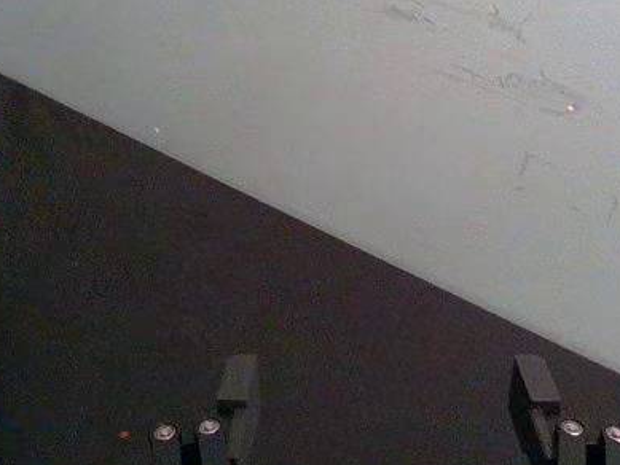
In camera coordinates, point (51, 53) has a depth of 48 cm.
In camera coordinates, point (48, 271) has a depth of 36 cm.
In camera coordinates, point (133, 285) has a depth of 37 cm.
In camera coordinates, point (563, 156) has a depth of 38 cm.
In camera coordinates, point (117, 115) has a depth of 49 cm.
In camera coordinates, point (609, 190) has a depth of 38 cm.
